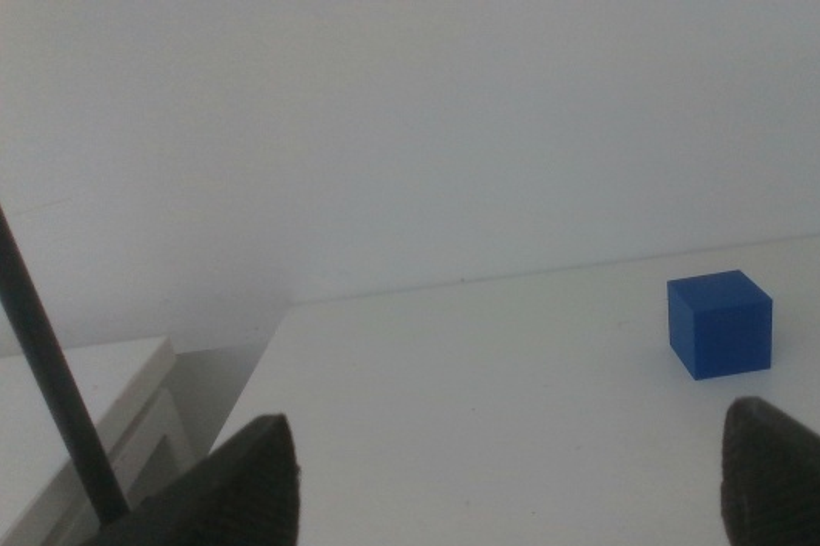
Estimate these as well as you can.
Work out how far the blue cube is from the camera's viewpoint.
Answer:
42.8 cm
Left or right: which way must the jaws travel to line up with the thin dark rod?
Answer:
left
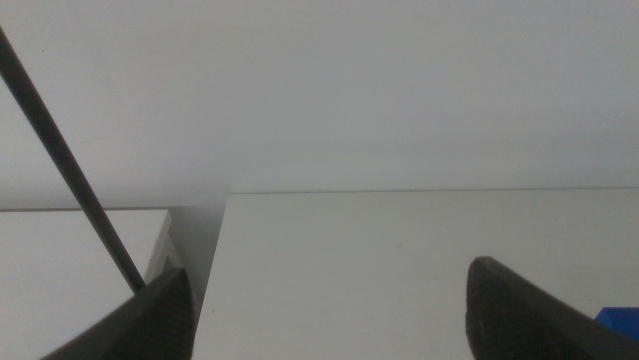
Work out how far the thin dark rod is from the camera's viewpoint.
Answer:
33.0 cm
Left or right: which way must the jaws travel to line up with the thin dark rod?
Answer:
left
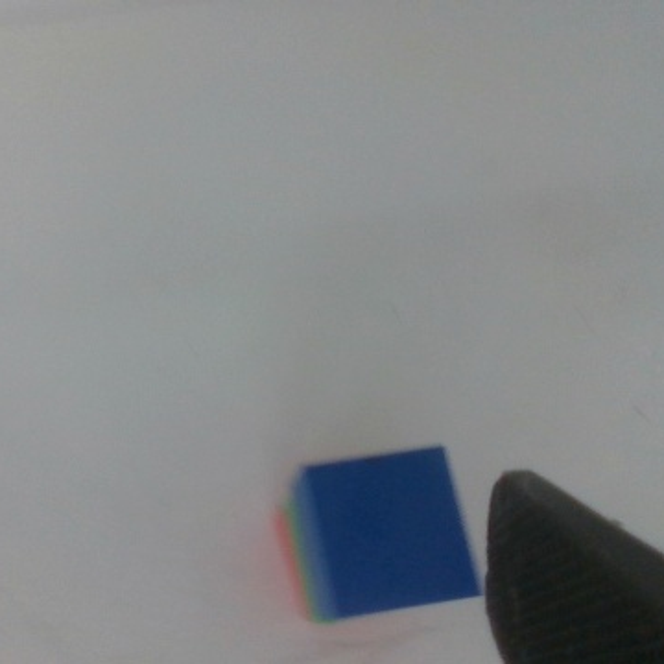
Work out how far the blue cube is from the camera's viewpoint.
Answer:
26.6 cm
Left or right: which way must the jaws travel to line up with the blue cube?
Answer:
right
